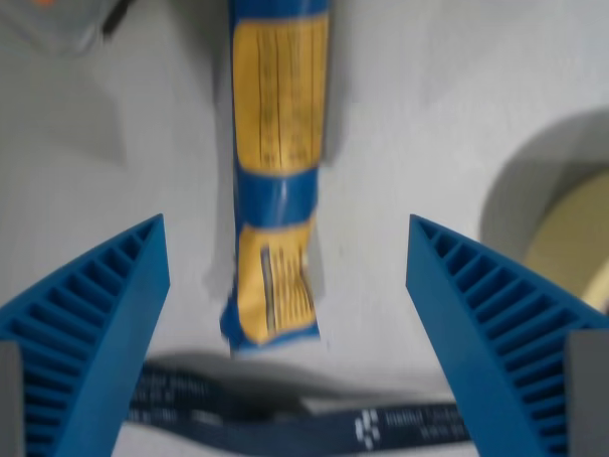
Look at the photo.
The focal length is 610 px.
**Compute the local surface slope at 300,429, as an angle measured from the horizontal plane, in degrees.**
17 deg

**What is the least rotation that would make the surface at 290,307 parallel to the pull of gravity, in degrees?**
69 deg

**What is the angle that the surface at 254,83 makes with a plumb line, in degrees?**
69 deg

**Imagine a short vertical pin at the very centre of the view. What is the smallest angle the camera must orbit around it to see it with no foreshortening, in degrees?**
67 deg

